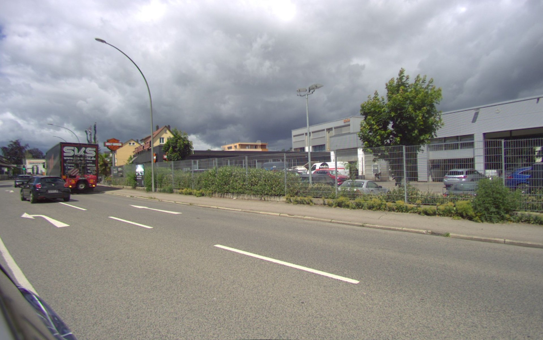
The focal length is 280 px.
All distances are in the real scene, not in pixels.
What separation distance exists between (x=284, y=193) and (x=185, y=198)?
670 centimetres

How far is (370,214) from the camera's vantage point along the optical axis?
29.6 ft

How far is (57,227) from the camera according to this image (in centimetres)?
793

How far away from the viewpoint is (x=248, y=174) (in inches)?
565

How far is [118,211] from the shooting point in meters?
11.6

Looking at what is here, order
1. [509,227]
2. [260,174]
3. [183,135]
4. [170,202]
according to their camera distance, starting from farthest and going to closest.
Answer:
[183,135]
[170,202]
[260,174]
[509,227]

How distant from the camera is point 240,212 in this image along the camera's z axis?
10915 mm

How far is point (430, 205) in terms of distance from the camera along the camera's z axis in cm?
874

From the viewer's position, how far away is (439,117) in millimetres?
11299

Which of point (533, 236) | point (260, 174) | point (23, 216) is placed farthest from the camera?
point (260, 174)

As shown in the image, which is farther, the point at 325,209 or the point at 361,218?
the point at 325,209

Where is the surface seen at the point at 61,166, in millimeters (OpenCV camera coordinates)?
(-15895, -165, 21839)

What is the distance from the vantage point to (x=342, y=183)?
10722 mm

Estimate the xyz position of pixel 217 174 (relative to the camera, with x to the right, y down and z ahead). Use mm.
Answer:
(-2794, 324, 15857)

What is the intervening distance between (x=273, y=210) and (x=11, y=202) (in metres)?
15.5

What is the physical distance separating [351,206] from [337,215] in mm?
1254

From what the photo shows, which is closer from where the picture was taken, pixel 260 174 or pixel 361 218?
pixel 361 218

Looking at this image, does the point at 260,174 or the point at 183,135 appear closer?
the point at 260,174

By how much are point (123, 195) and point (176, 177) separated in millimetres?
4208

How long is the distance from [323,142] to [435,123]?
53.1 meters

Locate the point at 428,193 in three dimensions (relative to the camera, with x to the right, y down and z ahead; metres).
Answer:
(5.26, 0.77, 9.22)

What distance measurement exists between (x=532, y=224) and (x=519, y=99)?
2100 centimetres

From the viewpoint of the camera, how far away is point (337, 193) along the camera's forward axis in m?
11.0
